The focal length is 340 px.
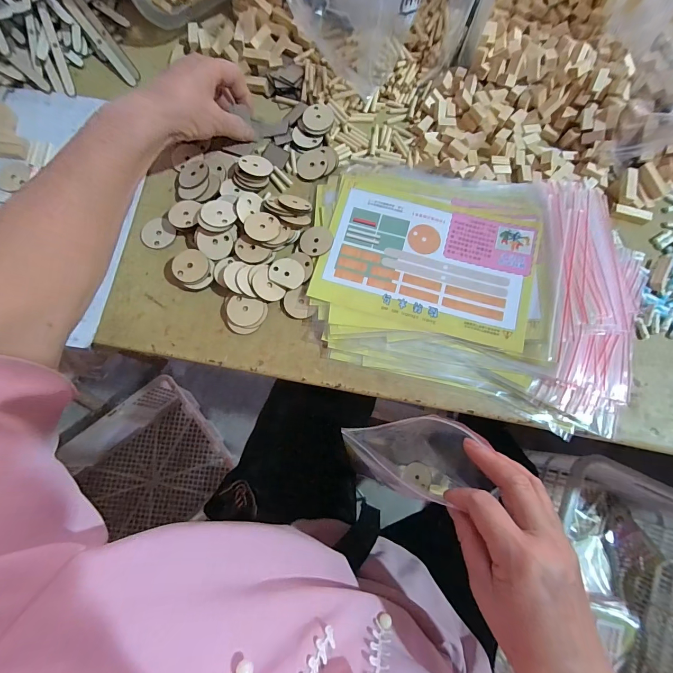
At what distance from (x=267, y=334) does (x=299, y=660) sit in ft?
0.807

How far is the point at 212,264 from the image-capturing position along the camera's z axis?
0.342m

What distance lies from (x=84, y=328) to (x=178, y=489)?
2.764ft

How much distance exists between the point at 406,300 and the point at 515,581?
0.231m

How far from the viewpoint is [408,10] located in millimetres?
319

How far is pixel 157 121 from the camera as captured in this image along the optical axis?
283 mm

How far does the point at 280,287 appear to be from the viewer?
1.130ft

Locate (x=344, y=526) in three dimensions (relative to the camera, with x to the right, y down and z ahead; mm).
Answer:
(9, 226, 405)

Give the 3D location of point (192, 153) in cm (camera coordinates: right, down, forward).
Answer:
(-16.0, -20.5, 38.1)

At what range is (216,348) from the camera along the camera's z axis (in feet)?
1.102

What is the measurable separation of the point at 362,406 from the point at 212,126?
370 mm

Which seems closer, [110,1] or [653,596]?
[110,1]

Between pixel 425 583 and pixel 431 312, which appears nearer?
pixel 431 312

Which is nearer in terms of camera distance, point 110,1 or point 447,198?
point 447,198

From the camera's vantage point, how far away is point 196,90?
30.8 centimetres

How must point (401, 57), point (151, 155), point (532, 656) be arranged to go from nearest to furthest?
point (532, 656) → point (151, 155) → point (401, 57)

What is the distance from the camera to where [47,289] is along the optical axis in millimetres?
252

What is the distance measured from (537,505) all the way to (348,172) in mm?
355

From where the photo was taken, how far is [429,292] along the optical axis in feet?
1.117

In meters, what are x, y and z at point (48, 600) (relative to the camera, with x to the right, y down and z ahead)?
(-0.142, 0.130, 0.168)

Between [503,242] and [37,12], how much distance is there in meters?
0.588

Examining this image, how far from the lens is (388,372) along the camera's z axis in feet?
1.098

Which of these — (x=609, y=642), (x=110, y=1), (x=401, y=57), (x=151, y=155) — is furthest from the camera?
(x=609, y=642)
